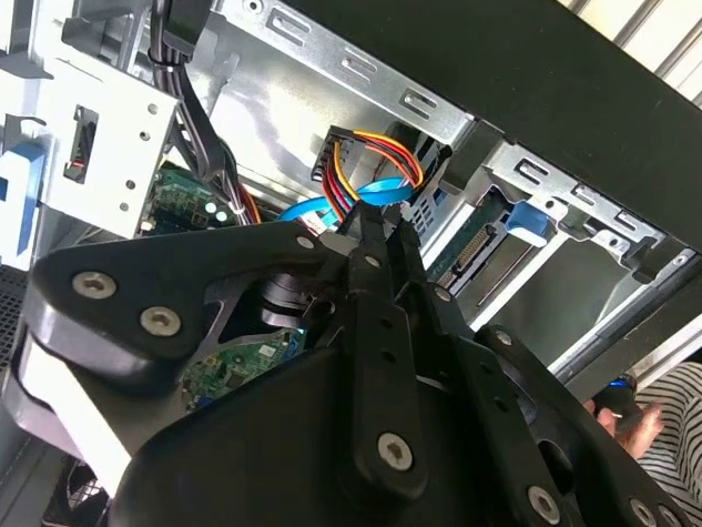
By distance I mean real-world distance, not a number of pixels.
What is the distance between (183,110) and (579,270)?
214mm

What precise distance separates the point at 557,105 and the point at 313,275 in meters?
0.091

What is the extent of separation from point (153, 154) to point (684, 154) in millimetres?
177

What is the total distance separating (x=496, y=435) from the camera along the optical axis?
76 millimetres

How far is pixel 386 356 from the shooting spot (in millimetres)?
84

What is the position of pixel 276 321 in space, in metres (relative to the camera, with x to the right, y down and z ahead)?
(-0.018, 0.014, 0.108)

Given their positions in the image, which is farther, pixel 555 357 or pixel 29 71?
pixel 555 357

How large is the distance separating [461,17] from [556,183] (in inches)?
2.60

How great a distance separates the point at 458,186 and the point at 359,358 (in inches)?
3.62

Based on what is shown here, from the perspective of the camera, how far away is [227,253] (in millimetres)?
94

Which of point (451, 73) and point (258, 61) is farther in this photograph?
point (258, 61)

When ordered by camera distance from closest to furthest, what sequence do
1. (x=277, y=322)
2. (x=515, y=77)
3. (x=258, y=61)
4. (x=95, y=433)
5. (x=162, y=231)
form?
(x=95, y=433) < (x=277, y=322) < (x=515, y=77) < (x=258, y=61) < (x=162, y=231)

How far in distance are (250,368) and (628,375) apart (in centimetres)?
37.8

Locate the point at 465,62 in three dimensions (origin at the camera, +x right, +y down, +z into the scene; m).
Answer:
(0.033, -0.058, 0.126)

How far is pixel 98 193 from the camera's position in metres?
0.158

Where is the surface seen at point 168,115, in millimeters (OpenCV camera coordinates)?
(-60, -48, 143)

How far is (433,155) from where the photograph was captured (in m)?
0.243

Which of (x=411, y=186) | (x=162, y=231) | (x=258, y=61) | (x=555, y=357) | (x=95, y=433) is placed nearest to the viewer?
(x=95, y=433)

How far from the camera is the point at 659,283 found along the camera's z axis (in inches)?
7.08

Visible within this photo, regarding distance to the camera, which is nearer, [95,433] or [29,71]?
[95,433]

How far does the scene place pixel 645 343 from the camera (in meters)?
0.190

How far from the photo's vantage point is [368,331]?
0.283 feet

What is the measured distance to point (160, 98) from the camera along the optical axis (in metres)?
0.140
